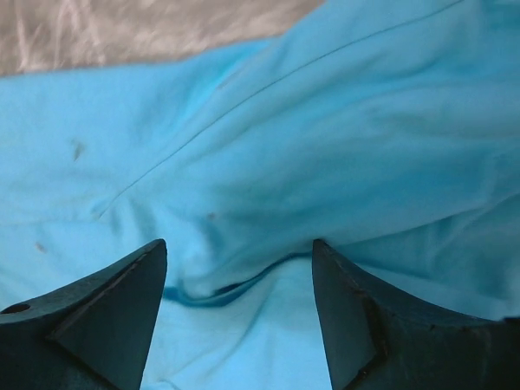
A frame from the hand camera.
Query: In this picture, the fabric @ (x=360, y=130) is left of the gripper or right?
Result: right
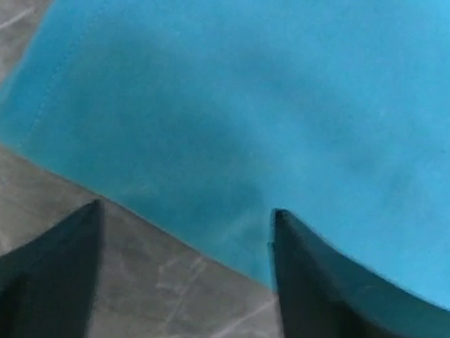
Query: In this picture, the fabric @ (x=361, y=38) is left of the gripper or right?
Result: right
